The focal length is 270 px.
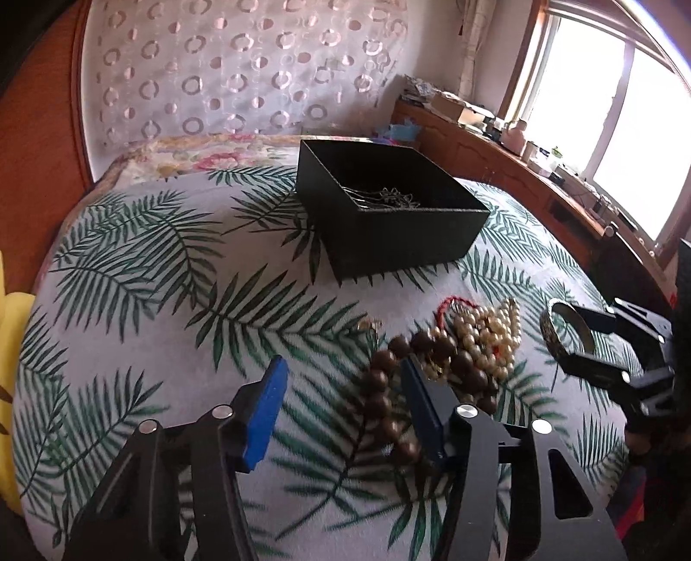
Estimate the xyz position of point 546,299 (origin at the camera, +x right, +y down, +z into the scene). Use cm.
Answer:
(21.5, 0.6, 22.5)

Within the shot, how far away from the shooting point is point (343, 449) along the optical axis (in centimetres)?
11.2

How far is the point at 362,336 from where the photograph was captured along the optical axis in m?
0.16

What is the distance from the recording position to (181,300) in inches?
5.72

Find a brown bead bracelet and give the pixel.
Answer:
(382, 384)

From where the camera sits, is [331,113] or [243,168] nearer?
[243,168]

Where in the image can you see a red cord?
(440, 316)

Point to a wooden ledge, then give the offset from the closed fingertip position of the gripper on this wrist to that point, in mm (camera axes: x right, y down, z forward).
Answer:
[498, 159], offset (846, -773, 1020)

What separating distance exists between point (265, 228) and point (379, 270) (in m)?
0.10

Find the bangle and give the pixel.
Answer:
(549, 335)

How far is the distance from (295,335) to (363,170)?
0.18 meters

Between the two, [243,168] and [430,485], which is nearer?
[430,485]

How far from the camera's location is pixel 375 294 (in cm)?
18.0

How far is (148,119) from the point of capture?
1156 mm

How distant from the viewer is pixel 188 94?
3.853 ft

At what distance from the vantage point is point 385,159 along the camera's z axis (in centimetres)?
24.9

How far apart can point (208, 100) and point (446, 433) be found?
2.07 metres

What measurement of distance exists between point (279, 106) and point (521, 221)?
1.87 metres

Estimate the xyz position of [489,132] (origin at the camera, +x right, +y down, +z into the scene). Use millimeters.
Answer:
(985, -1100, 1370)

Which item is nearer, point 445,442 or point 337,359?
point 445,442

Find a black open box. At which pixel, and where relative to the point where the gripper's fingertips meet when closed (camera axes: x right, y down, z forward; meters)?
[389, 242], offset (0.029, -0.068, 0.038)

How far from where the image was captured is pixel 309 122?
1.71 meters
